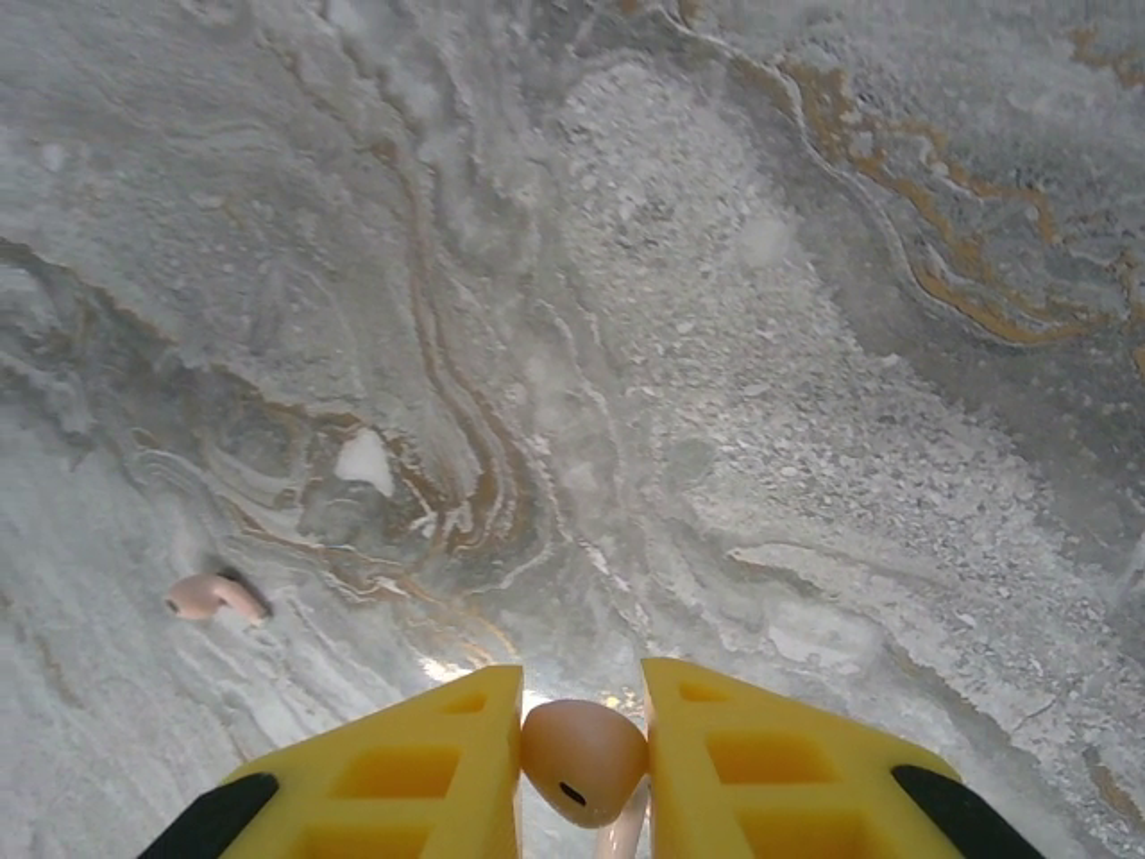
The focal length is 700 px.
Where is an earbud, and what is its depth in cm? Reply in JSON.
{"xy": [576, 761], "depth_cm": 8.5}
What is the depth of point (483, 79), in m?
0.188
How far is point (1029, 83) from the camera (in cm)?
14.0
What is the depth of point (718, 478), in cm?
16.8
